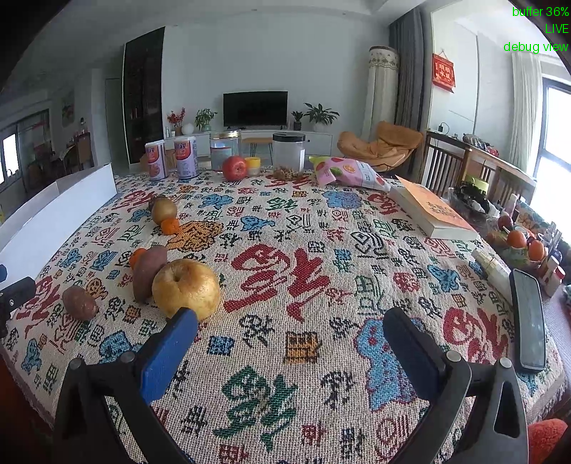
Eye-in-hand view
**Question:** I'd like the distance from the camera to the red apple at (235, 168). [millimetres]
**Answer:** 501

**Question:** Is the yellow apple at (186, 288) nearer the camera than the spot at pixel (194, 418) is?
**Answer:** No

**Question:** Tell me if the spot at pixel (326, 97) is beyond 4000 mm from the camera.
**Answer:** No

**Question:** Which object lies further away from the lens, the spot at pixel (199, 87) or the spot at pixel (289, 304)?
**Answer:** spot at pixel (199, 87)

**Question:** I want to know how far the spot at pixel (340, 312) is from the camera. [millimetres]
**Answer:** 214

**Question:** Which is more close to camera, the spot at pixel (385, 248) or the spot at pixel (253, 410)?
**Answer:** spot at pixel (253, 410)

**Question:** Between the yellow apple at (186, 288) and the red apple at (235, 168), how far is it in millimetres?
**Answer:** 401

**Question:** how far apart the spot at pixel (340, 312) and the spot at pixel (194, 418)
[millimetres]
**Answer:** 171

